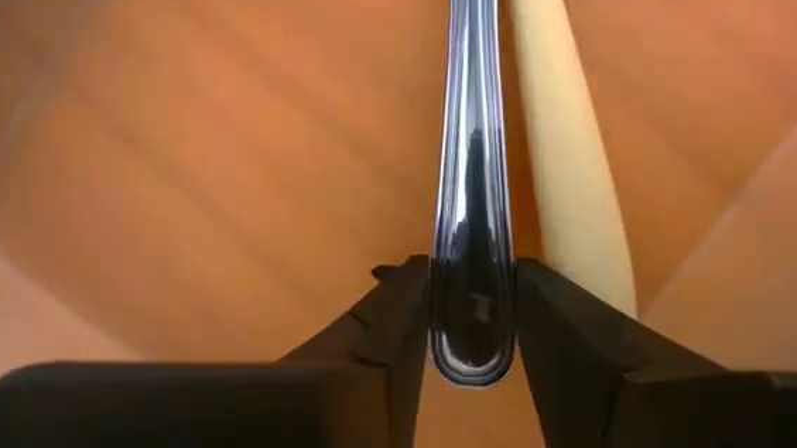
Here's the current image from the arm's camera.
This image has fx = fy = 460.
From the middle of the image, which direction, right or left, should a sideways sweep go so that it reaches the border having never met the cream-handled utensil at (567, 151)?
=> left
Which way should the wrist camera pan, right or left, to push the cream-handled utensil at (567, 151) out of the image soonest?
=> left
